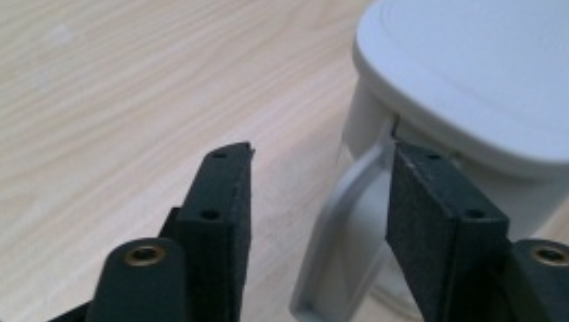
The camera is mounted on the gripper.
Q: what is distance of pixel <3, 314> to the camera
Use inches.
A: 7.3 in
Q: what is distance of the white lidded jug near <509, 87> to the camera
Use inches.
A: 4.6 in
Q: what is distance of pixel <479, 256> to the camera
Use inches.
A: 3.0 in
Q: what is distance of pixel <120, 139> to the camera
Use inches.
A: 9.7 in
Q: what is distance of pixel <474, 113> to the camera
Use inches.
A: 4.3 in
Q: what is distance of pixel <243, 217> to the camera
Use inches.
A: 3.8 in
